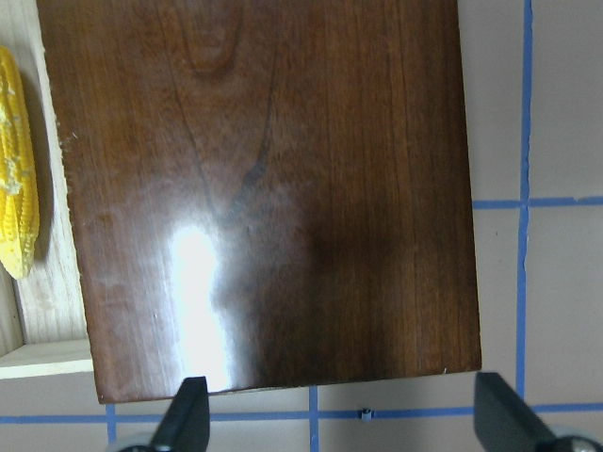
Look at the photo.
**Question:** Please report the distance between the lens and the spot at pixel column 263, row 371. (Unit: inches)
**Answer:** around 10 inches

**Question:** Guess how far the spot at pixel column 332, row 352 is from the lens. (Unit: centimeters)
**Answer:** around 26 centimeters

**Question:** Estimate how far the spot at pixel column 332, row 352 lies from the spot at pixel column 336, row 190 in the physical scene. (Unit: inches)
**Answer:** around 4 inches

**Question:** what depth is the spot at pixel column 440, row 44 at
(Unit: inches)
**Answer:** around 9 inches

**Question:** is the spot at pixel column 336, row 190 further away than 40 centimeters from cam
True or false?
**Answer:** false

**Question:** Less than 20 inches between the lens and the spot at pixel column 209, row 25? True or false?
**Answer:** true

